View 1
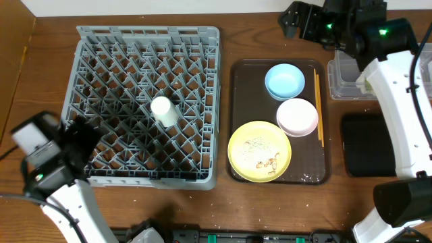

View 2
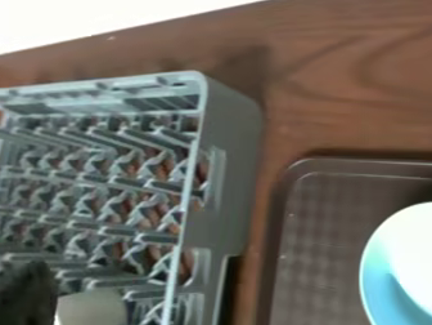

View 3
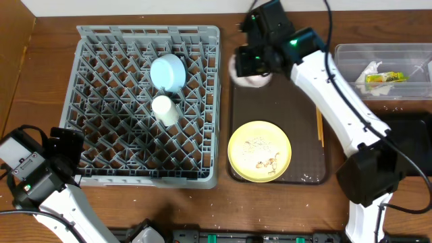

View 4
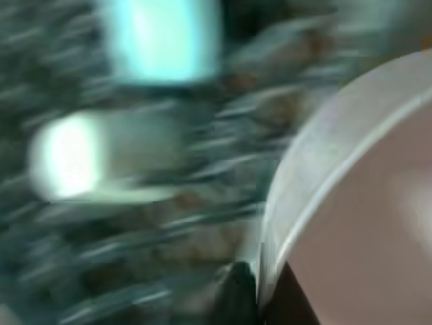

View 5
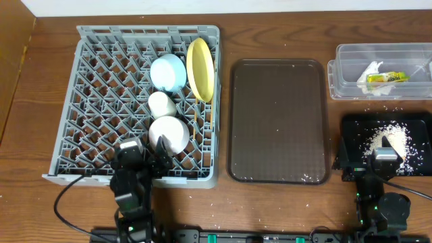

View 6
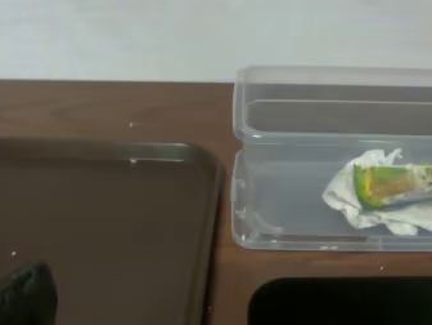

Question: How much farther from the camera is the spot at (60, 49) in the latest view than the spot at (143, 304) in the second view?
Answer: 13.0 centimetres

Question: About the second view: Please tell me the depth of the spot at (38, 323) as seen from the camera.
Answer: 9.8 centimetres

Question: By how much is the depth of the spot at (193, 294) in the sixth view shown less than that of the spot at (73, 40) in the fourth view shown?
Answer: 8.2 centimetres

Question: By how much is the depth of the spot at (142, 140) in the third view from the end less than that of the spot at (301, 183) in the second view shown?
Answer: 10.9 centimetres

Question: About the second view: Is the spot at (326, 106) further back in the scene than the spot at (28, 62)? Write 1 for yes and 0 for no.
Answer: 0

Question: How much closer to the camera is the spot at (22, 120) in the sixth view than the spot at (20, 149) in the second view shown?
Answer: 16.9 centimetres

